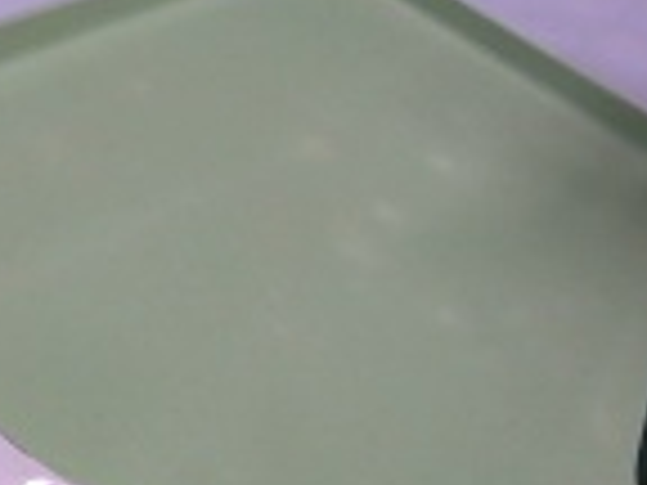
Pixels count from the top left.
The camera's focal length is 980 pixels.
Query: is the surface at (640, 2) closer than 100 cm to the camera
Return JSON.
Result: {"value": true}
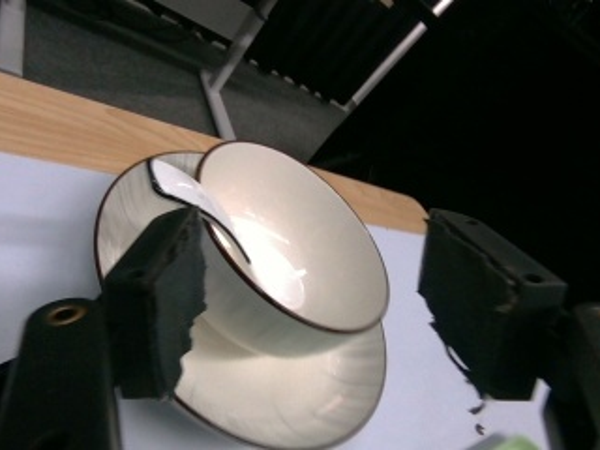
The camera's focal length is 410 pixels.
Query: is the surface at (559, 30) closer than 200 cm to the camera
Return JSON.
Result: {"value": true}
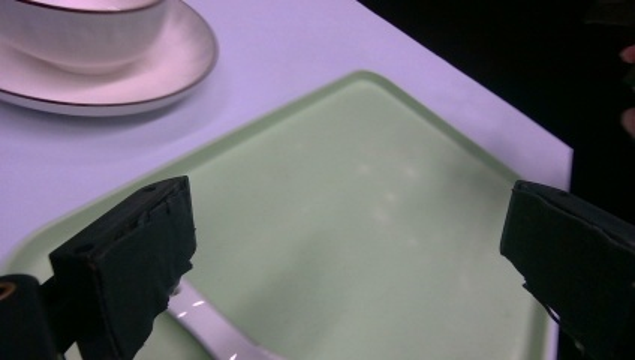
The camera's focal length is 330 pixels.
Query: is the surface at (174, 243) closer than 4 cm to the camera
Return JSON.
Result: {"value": false}
